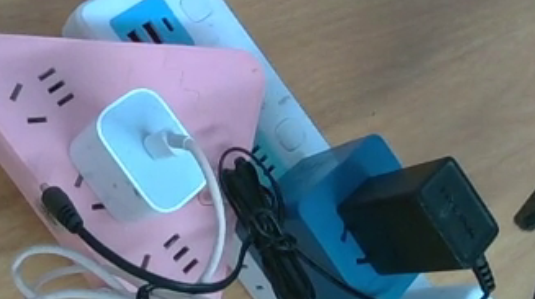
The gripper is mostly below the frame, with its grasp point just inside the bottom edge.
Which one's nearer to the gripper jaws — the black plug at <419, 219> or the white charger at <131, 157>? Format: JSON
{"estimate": "white charger"}

